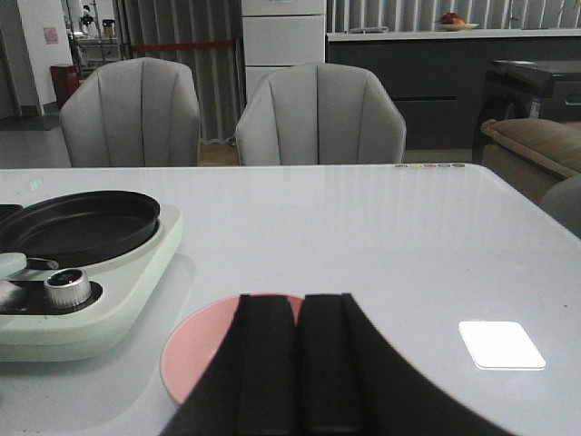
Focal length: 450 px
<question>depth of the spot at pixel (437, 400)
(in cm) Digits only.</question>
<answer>7.7</answer>
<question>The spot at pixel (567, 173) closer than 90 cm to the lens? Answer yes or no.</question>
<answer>no</answer>
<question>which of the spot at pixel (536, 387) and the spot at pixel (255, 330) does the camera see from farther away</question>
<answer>spot at pixel (536, 387)</answer>
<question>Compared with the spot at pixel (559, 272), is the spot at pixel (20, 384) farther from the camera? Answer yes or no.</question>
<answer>no</answer>
